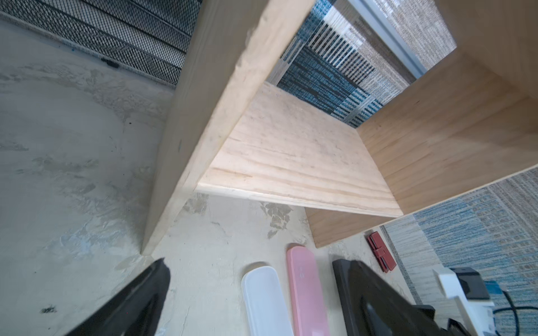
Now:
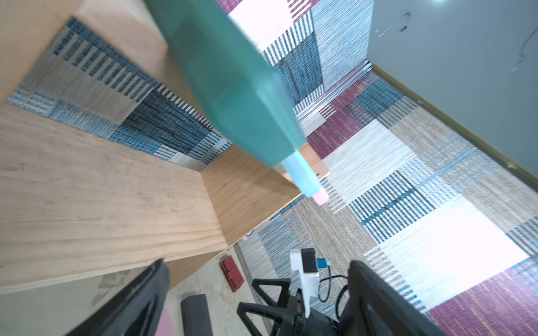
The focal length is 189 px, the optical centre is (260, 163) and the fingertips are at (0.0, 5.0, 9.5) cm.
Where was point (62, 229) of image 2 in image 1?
[275, 158]
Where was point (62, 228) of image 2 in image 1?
[275, 157]
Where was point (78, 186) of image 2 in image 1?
[275, 126]
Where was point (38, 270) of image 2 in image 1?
[270, 186]
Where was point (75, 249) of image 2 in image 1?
[286, 177]
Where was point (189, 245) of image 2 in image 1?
[367, 202]
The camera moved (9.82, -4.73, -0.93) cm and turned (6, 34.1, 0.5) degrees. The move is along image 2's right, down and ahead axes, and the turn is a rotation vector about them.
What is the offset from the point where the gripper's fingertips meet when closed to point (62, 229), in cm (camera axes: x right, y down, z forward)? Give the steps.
In image 1: (275, 158)
Lens distortion: small
With the camera's turn undone = (275, 158) rotated by (-6, -34.1, -0.5) degrees = (153, 180)
Parallax in x = 153 − 62 = 91 px
Pixels from centre = 153 − 260 = -107 px
Depth = (focal length × move right − pixels from centre × move ahead) ÷ parallax = (189 × 9.82 − (-107) × (-0.93)) ÷ 91 = (1855.98 − 99.51) ÷ 91 = 1756.47 ÷ 91 = 19.3 cm
Right of the camera ≈ -20.3 cm
Down from the camera ≈ 6.4 cm
From the fingertips = (right, down, depth) − fingertips = (-20.3, 6.4, 19.3) − (0.0, 5.0, 9.5) = (-20.3, 1.4, 9.8) cm
Between the fingers? no
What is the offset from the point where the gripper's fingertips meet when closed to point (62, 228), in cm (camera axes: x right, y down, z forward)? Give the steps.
In image 1: (275, 157)
Lens distortion: small
With the camera's turn undone = (275, 157) rotated by (-6, -34.1, -0.5) degrees = (153, 178)
Parallax in x = 153 − 62 = 91 px
Pixels from centre = 153 − 260 = -107 px
Depth = (focal length × move right − pixels from centre × move ahead) ÷ parallax = (189 × 9.82 − (-107) × (-0.93)) ÷ 91 = (1855.98 − 99.51) ÷ 91 = 1756.47 ÷ 91 = 19.3 cm
Right of the camera ≈ -20.3 cm
Down from the camera ≈ 6.3 cm
From the fingertips = (right, down, depth) − fingertips = (-20.3, 6.3, 19.3) − (0.0, 5.0, 9.5) = (-20.3, 1.3, 9.8) cm
Between the fingers? no
